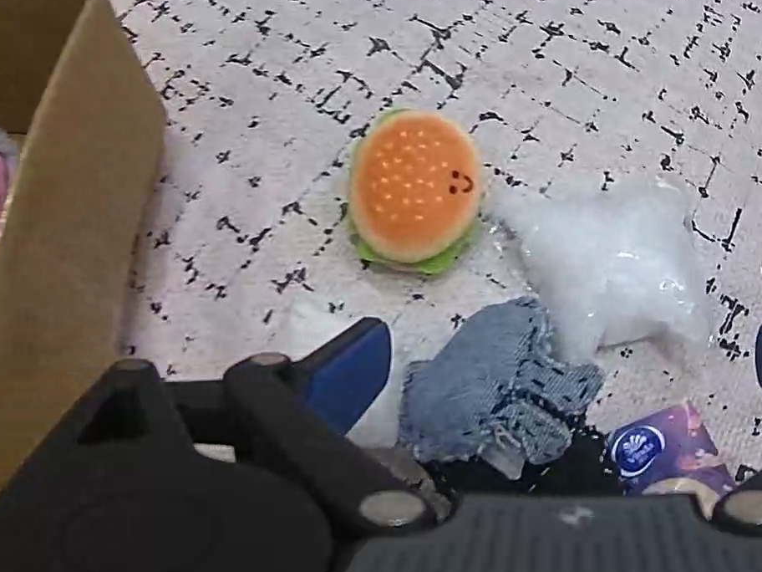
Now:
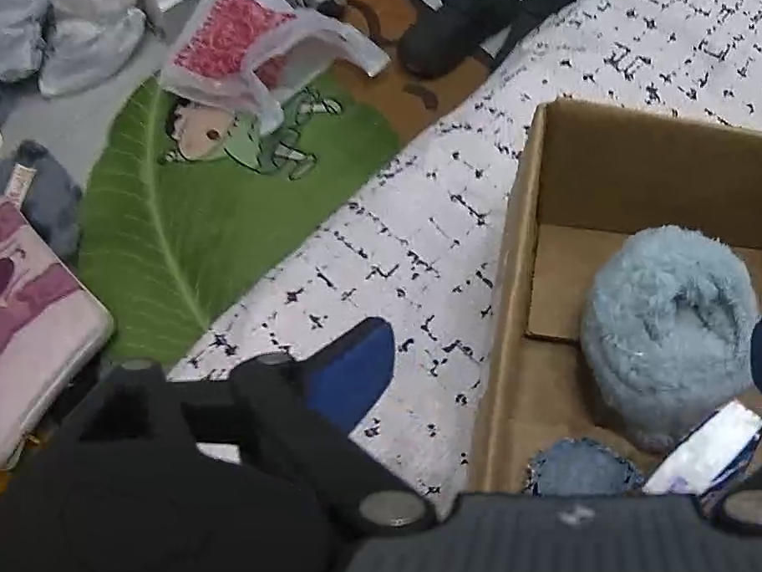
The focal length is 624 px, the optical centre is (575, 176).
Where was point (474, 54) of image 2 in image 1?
out of view
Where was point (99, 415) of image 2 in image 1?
on the gripper
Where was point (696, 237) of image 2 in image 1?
out of view
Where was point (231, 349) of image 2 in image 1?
out of view
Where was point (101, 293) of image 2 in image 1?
out of view
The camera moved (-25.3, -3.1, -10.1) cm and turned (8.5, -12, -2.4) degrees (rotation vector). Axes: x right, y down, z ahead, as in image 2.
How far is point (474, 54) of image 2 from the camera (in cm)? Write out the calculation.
Match in image 1: out of view, so can't triangulate
Depth by eye ~ 109.9 cm
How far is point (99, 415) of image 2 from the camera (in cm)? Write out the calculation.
Match in image 1: it moves with the camera, so can't triangulate
Depth by eye ~ 6.7 cm
